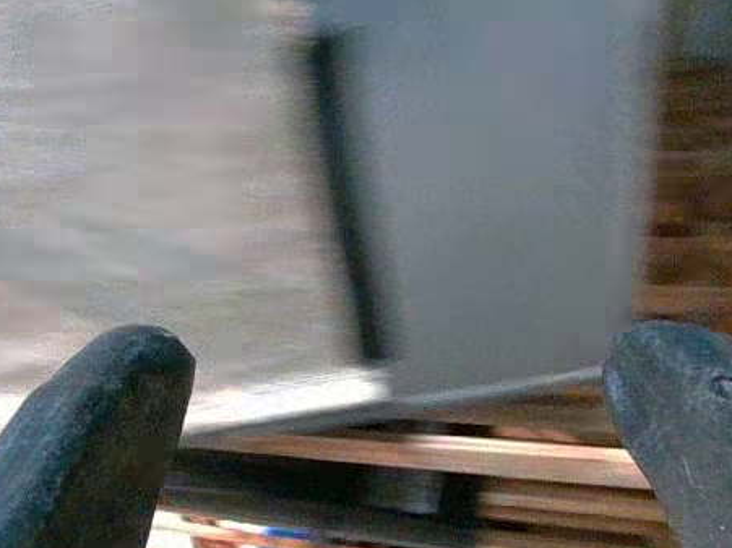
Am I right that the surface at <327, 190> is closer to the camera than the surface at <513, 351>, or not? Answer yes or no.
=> yes
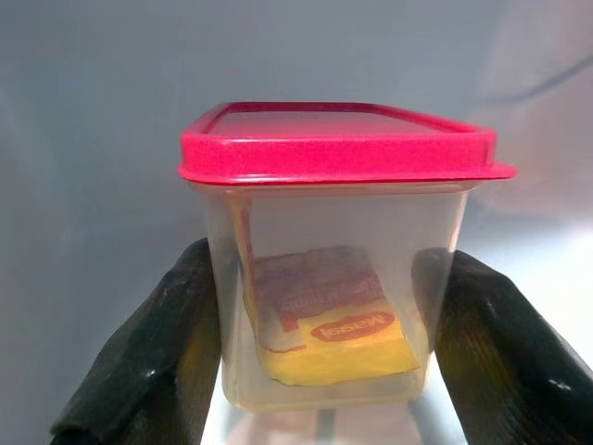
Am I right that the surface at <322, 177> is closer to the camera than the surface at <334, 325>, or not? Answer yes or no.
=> yes
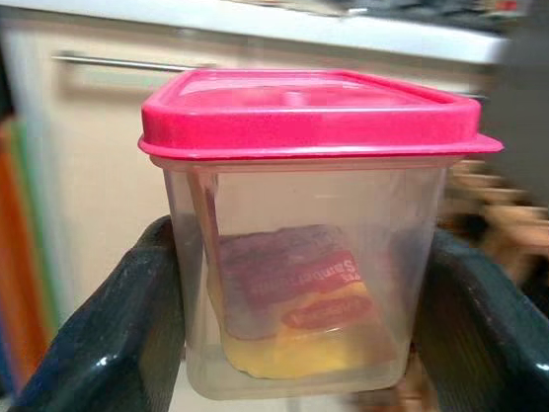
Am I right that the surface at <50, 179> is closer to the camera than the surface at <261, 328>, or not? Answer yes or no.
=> no
